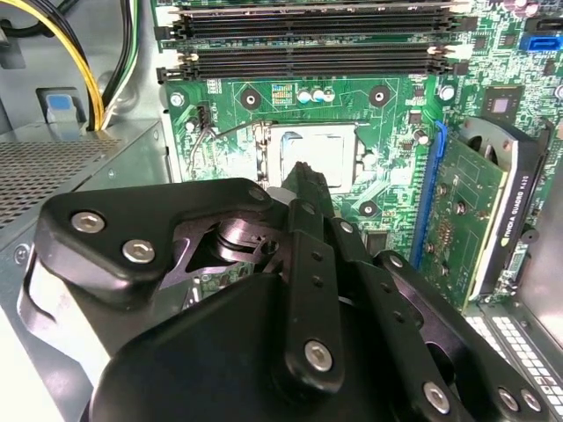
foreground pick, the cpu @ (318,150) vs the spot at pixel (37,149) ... the spot at pixel (37,149)
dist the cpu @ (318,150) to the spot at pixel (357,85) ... 4.4 cm
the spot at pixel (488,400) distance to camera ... 7.6 cm
